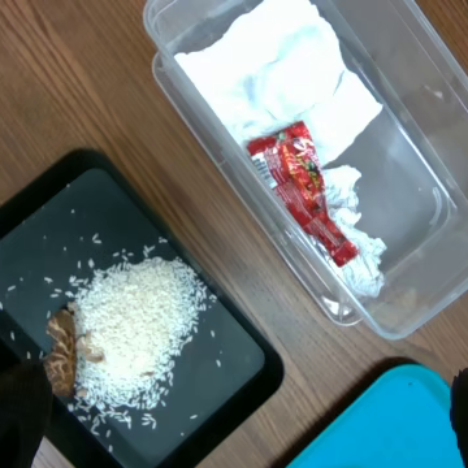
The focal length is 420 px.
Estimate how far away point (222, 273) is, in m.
0.405
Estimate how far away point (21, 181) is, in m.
0.376
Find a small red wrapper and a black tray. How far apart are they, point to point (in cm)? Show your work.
Small red wrapper: pixel (285, 157), depth ≈ 38.0 cm
Black tray: pixel (31, 242), depth ≈ 37.4 cm
Gap across the image ≈ 23.8 cm
Depth gap = 38.0 − 37.4 = 0.6 cm
Distance = √(gap across the image² + depth gap²) = √(23.8² + 0.6²) = 23.8 cm
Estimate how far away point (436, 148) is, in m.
0.425
